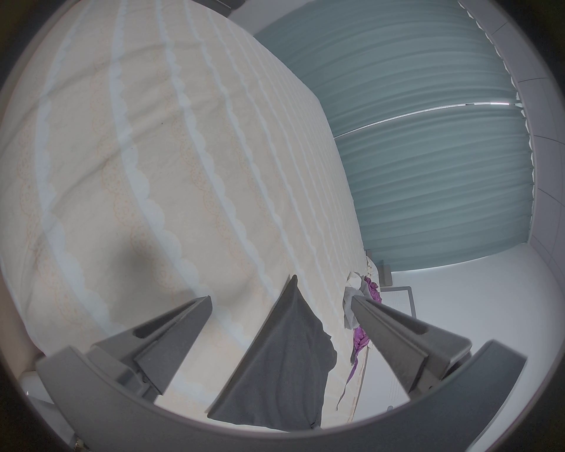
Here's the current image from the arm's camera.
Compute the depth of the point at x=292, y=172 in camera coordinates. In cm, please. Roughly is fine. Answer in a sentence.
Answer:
It's roughly 32 cm from the lens.
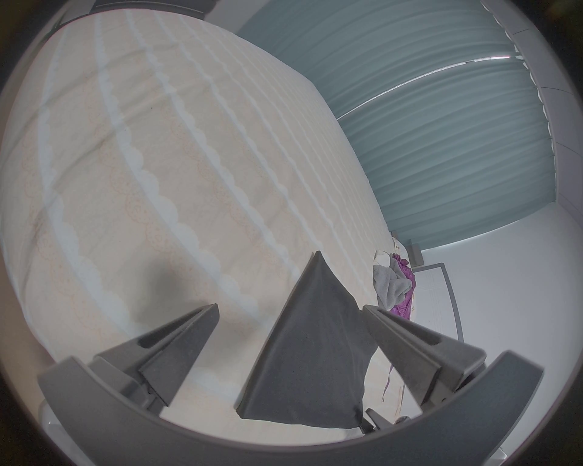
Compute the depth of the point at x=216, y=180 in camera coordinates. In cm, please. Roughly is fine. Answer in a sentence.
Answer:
It's roughly 15 cm from the lens.
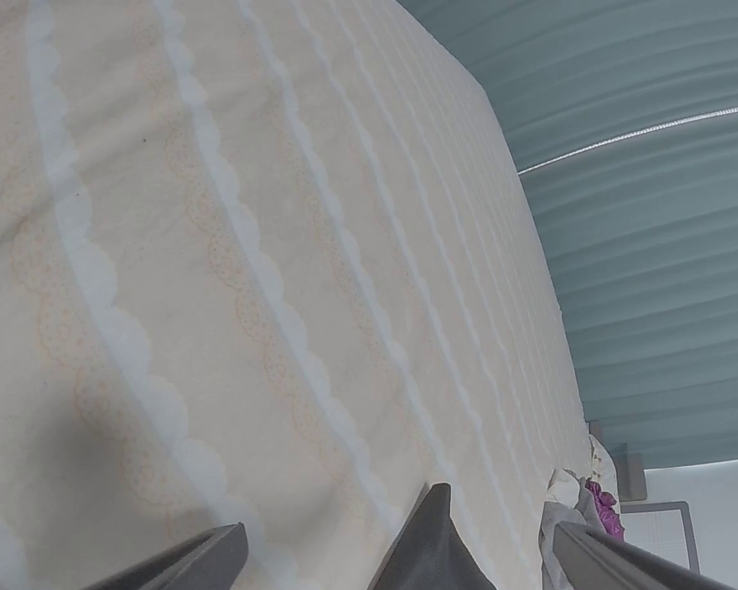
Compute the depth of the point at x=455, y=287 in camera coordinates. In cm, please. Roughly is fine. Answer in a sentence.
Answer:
It's roughly 36 cm from the lens.
